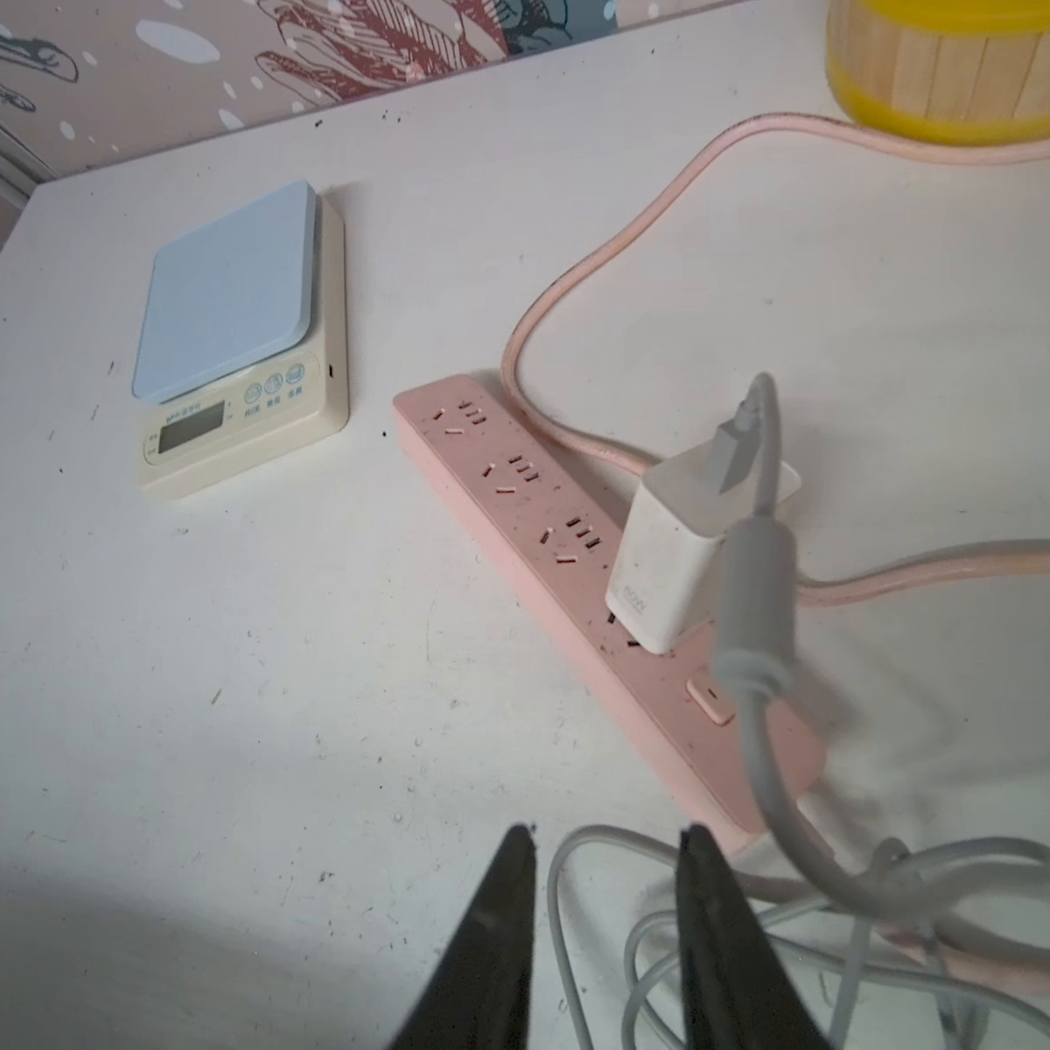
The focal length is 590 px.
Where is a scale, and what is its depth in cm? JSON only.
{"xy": [244, 318], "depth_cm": 35.0}
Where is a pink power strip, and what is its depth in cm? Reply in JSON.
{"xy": [530, 515], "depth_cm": 24.3}
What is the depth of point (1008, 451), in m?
0.231
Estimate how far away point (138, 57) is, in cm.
50.4
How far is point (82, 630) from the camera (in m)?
0.347
